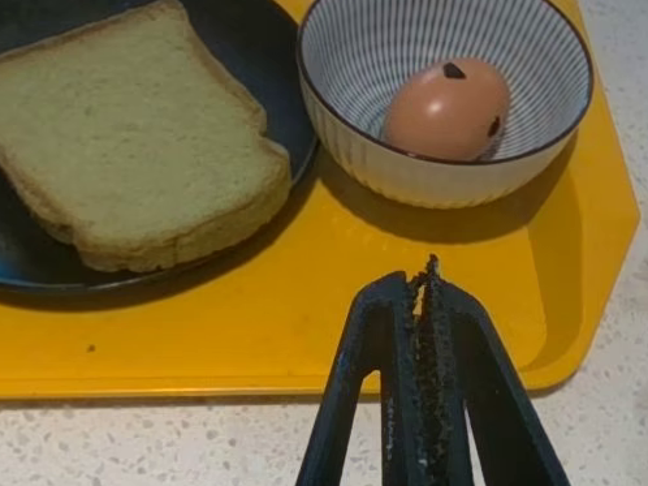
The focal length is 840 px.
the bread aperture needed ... 9.7 cm
